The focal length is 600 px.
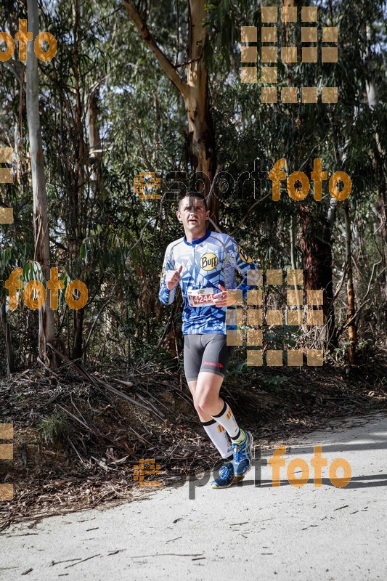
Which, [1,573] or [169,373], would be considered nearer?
[1,573]

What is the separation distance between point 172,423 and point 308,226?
16.6ft

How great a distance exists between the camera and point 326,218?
1010 cm

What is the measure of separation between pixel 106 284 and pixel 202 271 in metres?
3.50

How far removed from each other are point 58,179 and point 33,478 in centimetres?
401

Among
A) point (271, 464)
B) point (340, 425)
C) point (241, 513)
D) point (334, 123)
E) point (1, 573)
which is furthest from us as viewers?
point (334, 123)

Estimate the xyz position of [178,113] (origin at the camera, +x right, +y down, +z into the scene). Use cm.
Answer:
(-27, -331, 1125)

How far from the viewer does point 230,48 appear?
7711 millimetres

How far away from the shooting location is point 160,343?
7336 mm

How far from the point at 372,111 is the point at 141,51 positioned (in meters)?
4.85

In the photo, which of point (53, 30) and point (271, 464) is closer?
point (271, 464)

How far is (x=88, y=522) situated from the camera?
3754 mm

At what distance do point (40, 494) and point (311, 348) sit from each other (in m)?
6.15

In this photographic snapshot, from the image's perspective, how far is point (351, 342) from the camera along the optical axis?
9.59 meters

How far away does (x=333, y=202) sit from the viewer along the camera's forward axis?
10.1 meters

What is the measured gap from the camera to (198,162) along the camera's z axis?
7.97m

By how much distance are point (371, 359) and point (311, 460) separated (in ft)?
17.0

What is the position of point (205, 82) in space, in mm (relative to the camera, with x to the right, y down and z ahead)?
(157, -2811, 8117)

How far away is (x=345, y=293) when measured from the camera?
1188 centimetres

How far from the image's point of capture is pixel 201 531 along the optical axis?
3.45 meters

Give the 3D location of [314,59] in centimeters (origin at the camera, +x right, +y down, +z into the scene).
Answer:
(188, -359, 933)

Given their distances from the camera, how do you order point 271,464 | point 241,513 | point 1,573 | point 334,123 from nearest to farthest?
point 1,573, point 241,513, point 271,464, point 334,123

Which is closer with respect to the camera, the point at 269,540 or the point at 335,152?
the point at 269,540
